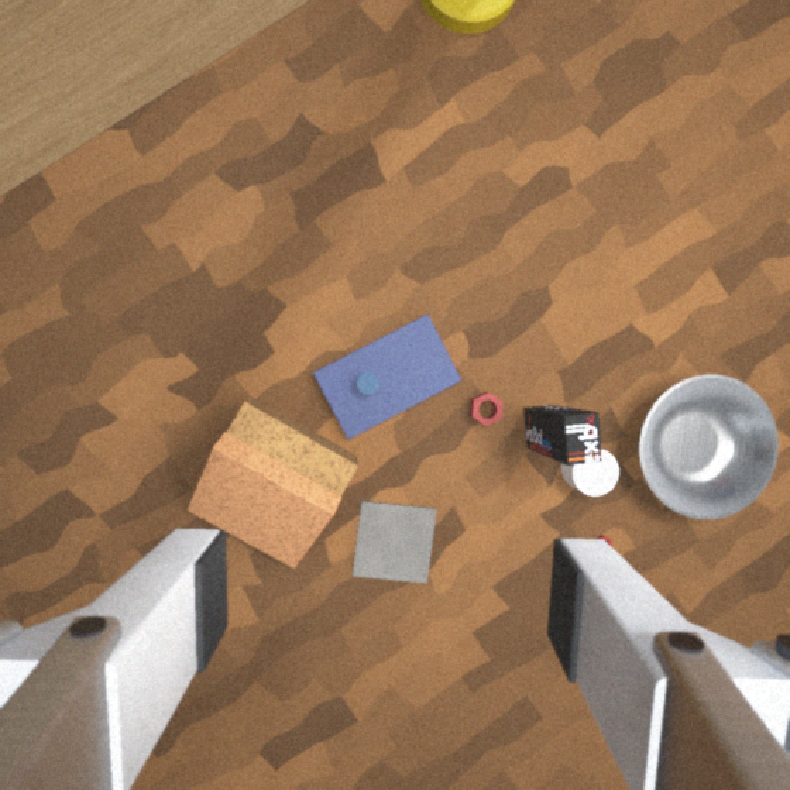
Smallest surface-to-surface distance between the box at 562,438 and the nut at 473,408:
2.3 cm
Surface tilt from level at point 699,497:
46 degrees
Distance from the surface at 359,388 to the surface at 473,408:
10.1 cm
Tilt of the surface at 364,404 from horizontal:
0 degrees
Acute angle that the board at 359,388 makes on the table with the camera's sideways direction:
27 degrees
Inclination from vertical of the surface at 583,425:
90 degrees
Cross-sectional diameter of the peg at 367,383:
1.8 cm
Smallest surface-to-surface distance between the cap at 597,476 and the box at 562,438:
1.3 cm
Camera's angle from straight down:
5 degrees
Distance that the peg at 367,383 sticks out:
1.4 cm
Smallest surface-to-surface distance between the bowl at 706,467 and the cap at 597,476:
1.8 cm
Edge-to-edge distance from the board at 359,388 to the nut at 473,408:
1.9 cm
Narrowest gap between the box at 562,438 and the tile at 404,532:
9.7 cm
